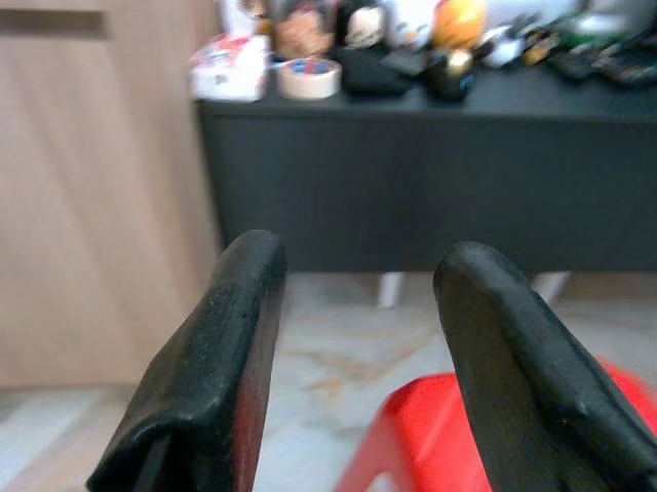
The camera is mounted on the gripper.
The distance between the lens and the spot at (397, 440) is 36.6 centimetres.
The spot at (220, 320) lies at roughly 6.5 centimetres from the camera.
The distance between the camera and the spot at (70, 139) comes out to 42.9 centimetres.
Along the camera's viewing axis, the spot at (379, 34) is 80.3 centimetres out.
The spot at (7, 85) has a depth from the camera of 38.8 centimetres.
The z-distance from the camera to the spot at (183, 191) is 54.3 centimetres.
